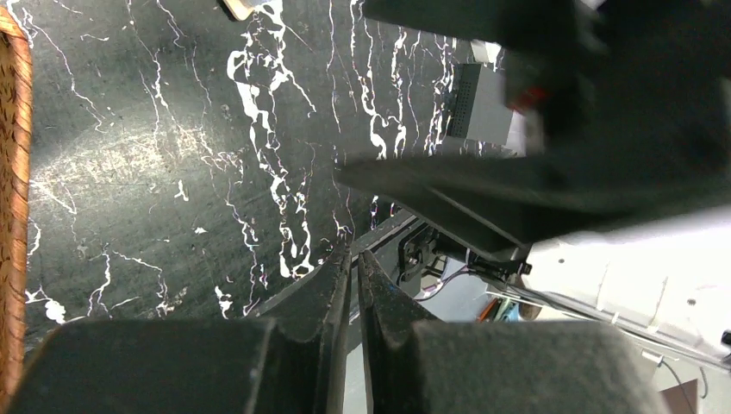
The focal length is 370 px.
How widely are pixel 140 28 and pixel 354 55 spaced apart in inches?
7.36

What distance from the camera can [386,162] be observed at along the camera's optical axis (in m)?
0.140

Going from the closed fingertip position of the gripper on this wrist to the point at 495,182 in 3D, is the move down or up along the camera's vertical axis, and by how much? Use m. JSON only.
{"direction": "up", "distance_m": 0.027}

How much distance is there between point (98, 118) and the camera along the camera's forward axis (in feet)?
0.695

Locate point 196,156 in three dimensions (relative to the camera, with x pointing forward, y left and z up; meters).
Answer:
(0.262, 0.114, 0.038)

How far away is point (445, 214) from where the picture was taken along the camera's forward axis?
0.156m

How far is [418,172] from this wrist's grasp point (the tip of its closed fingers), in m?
0.042

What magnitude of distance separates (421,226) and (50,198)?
421 millimetres

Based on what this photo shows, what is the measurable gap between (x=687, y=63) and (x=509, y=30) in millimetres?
95

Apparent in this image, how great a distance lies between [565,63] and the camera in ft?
0.483

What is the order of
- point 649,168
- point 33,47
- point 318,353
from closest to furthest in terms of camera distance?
point 318,353 → point 649,168 → point 33,47

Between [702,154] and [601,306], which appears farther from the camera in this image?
[601,306]

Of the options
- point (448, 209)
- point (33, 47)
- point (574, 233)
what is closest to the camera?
point (574, 233)

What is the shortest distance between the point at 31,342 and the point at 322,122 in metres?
0.258

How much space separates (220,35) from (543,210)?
0.760 feet

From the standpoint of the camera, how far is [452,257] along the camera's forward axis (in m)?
0.548

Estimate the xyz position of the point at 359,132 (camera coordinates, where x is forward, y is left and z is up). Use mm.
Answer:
(385, -1, 81)

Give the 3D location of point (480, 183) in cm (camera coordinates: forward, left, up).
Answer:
(12.2, -4.0, 0.9)

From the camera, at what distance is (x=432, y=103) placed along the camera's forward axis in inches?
18.69

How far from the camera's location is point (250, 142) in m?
0.292

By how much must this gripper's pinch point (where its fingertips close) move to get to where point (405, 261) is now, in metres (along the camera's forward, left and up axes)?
(0.372, -0.068, -0.054)

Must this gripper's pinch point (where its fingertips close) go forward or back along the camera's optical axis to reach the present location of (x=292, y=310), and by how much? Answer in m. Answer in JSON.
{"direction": "back", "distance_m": 0.067}

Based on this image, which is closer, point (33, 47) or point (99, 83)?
point (33, 47)

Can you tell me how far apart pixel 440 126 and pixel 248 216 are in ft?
1.002

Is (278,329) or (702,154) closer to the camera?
(278,329)

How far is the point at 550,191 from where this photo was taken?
0.107m

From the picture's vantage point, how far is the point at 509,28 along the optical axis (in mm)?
181
